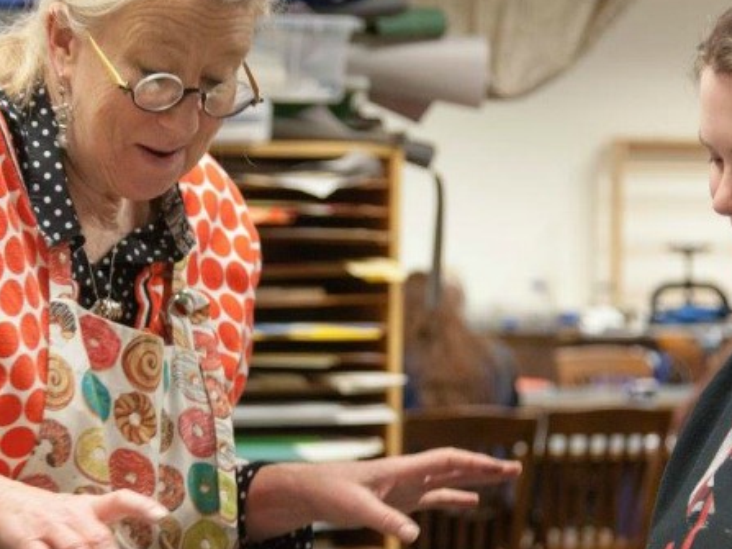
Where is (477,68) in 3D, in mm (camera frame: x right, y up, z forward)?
(248, 460, 4006)

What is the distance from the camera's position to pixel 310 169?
3.78 metres

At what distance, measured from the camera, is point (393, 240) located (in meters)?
3.83

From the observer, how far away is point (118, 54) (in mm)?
1761

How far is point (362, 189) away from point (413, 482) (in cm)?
199

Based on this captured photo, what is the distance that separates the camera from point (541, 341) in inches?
380

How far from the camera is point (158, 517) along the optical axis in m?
1.54

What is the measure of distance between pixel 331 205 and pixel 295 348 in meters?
0.36

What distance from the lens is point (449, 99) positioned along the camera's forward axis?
398 centimetres

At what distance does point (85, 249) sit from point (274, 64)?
192cm

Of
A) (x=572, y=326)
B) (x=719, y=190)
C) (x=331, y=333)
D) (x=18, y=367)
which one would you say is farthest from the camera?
(x=572, y=326)

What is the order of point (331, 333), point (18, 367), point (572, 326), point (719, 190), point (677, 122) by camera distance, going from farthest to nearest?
point (677, 122) > point (572, 326) > point (331, 333) > point (18, 367) > point (719, 190)

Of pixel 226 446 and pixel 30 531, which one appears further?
pixel 226 446

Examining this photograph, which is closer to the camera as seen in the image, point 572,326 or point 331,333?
point 331,333

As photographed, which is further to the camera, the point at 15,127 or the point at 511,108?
the point at 511,108

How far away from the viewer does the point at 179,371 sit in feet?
6.11

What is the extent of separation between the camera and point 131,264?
6.09 ft

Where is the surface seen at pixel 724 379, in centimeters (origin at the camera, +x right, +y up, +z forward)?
(33, -10, 165)

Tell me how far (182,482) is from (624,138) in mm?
9801

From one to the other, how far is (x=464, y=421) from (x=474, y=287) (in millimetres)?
5740

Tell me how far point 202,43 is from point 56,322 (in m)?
0.31

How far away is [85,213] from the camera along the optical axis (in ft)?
6.03

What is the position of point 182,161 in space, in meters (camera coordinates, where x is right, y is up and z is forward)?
(-0.18, 0.11, 1.81)
